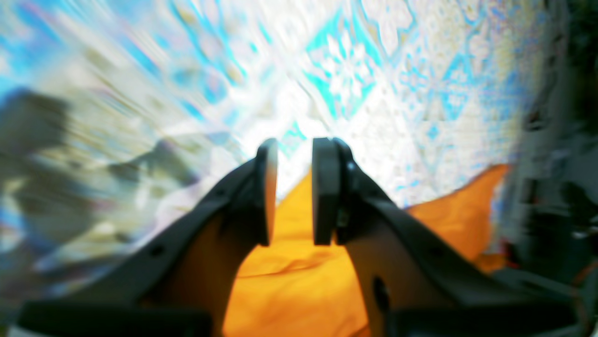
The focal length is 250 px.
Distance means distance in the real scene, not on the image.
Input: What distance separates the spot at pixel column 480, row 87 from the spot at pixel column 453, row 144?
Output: ~4.9in
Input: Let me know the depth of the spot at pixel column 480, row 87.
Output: ~17.0in
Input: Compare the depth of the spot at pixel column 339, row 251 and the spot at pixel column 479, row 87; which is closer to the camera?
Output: The spot at pixel column 339, row 251
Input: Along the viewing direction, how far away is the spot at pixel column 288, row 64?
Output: ~8.1in
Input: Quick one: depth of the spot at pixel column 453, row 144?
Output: ~15.7in
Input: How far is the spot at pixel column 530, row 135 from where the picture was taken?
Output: ~23.8in
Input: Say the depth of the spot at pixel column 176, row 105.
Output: ~6.3in
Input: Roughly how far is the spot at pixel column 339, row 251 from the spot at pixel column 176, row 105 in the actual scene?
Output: ~7.8in
